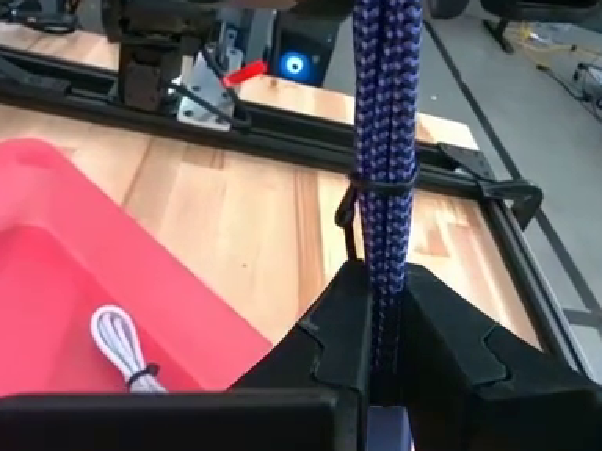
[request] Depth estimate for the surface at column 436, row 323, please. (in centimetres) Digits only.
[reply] 7.7
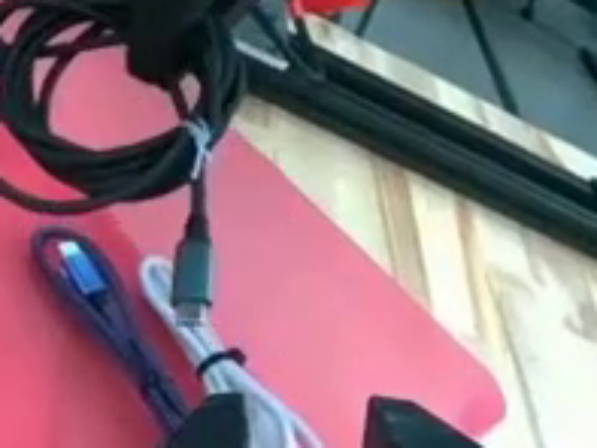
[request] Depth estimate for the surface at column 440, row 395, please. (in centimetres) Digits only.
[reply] 33.7
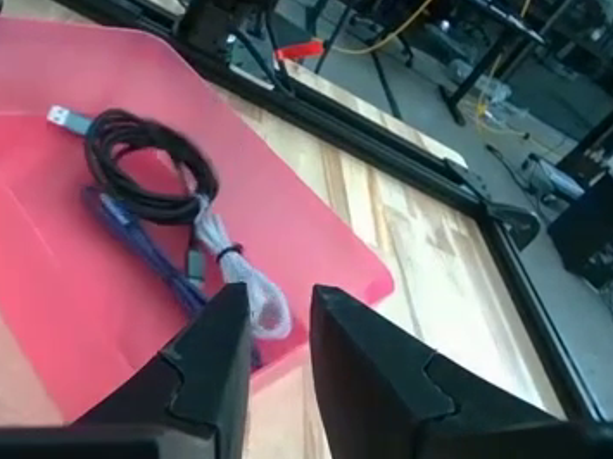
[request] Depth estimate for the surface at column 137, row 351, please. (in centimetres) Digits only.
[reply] 27.4
